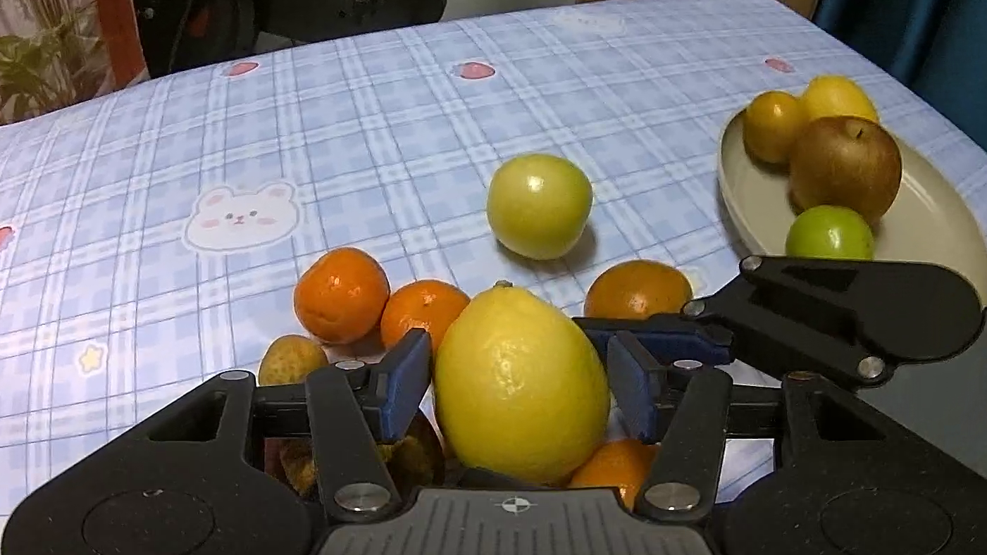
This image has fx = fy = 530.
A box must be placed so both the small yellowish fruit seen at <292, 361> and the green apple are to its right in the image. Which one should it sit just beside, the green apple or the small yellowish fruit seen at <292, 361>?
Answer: the small yellowish fruit
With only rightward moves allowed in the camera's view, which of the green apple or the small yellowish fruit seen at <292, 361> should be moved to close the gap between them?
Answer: the small yellowish fruit
